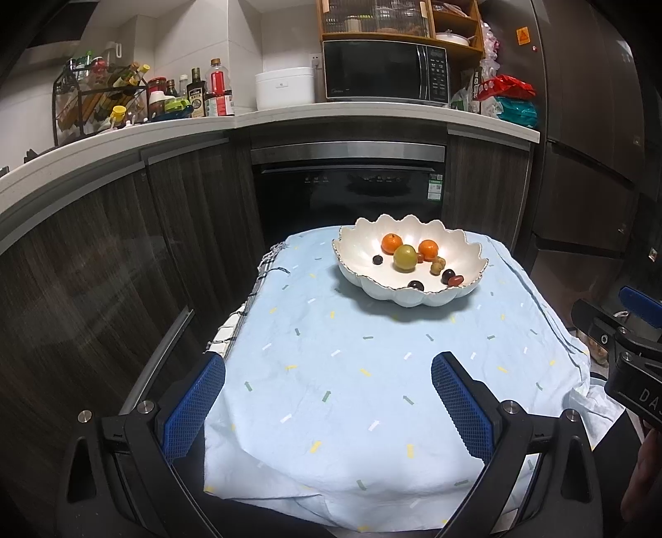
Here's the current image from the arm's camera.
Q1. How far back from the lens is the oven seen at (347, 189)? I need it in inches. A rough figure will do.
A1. 28 in or so.

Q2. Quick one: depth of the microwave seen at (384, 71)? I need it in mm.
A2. I'd estimate 619 mm.

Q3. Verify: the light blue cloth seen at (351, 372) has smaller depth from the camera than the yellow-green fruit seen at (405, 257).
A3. Yes.

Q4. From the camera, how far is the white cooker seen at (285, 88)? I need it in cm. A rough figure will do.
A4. That's 72 cm.

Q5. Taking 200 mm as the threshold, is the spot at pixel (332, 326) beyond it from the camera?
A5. Yes.

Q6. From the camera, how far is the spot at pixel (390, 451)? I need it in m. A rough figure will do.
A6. That's 0.21 m.

